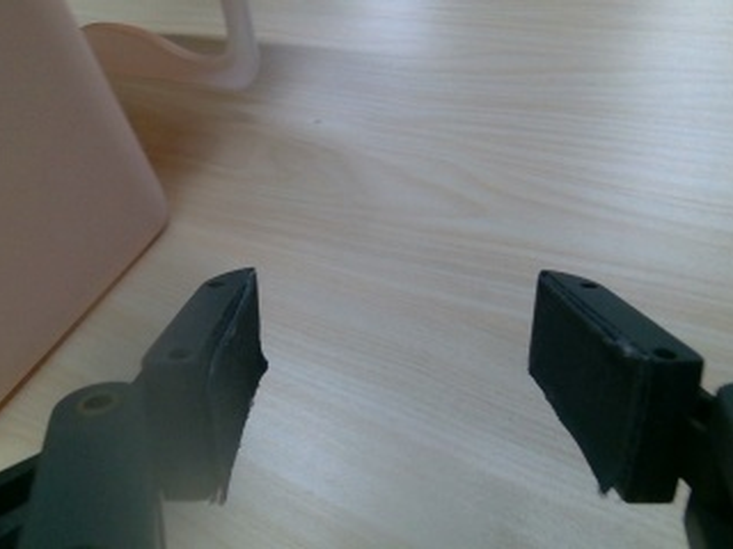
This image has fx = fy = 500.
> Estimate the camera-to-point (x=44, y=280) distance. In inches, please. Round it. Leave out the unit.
7
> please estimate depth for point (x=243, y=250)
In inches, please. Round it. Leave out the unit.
8
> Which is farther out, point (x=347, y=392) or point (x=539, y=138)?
point (x=539, y=138)
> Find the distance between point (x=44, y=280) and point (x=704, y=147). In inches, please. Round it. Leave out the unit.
11
